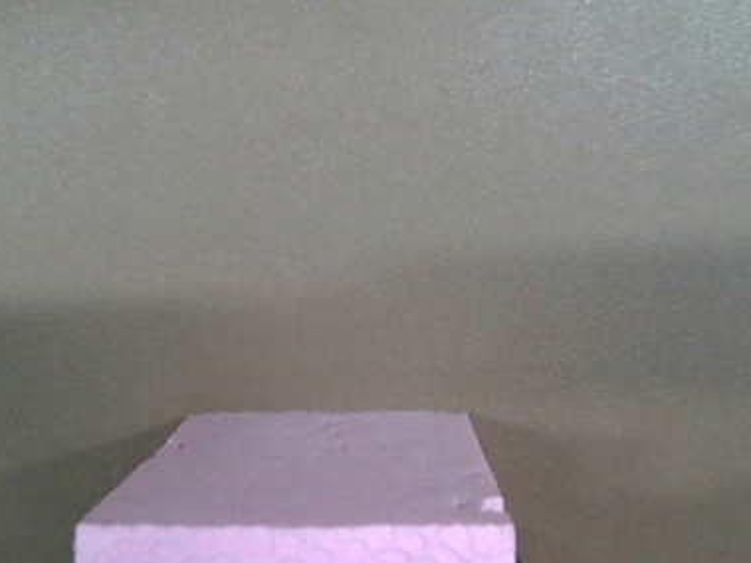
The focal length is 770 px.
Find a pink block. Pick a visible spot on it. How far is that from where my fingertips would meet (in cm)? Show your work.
Where the fingertips would meet: at (324, 532), depth ≈ 16.4 cm
Pink block: at (294, 538), depth ≈ 10.4 cm
Ahead = object depth - fingertip depth = 10.4 - 16.4 = -6.0 cm
Right of the fingertips ≈ 0.0 cm
Down from the fingertips ≈ -2.1 cm
Distance = √(ahead² + right² + down²) = √((-6.0)² + 0.0² + (-2.1)²) = 6.4 cm
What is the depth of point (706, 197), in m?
0.17
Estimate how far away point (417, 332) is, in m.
0.17
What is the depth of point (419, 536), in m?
0.10
